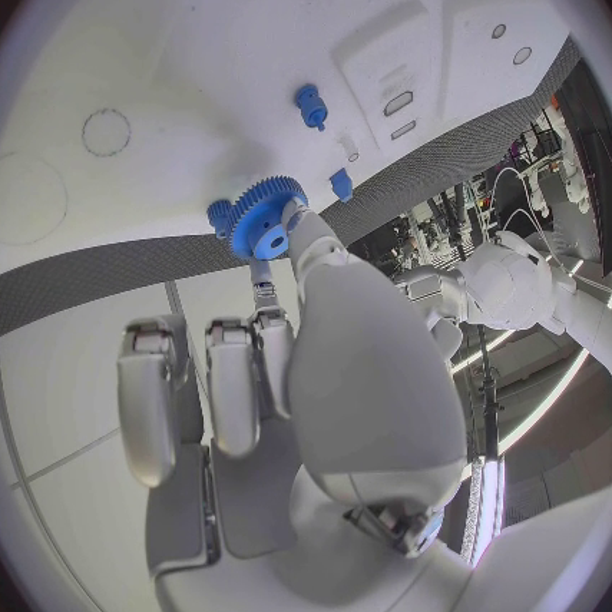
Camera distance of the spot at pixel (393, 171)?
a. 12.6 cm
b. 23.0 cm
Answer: b
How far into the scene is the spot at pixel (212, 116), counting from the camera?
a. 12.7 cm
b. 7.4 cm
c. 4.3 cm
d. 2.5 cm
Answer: b
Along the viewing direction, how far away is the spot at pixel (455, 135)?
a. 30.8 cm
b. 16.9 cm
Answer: b
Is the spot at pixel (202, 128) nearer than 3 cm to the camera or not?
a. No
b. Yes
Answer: a
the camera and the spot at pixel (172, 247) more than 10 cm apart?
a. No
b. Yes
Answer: b
